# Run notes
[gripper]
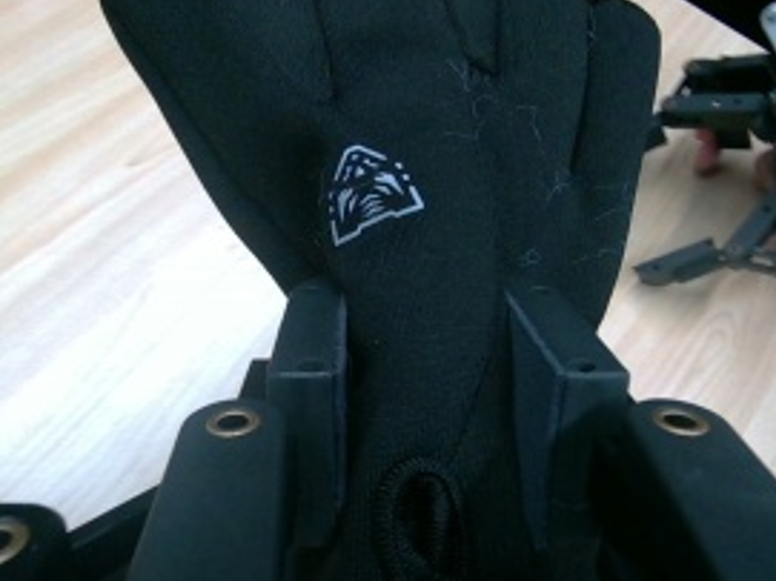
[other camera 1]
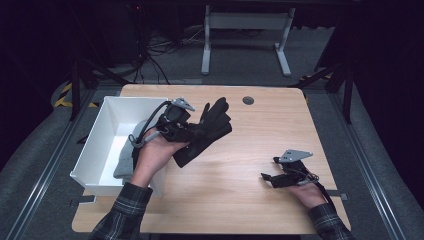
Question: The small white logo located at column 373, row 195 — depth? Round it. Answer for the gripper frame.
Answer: The picture puts the small white logo located at column 373, row 195 at a depth of 4 inches.

